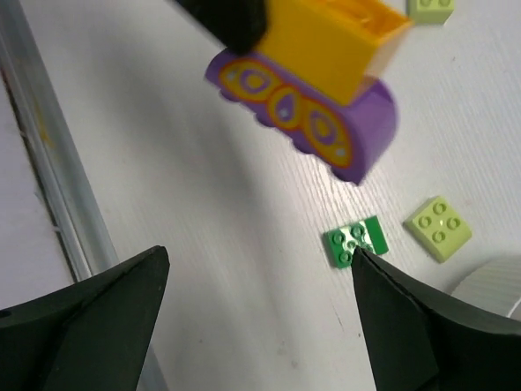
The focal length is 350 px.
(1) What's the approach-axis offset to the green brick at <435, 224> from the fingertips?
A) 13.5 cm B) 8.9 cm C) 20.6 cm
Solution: B)
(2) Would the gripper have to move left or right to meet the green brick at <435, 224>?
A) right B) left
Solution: A)
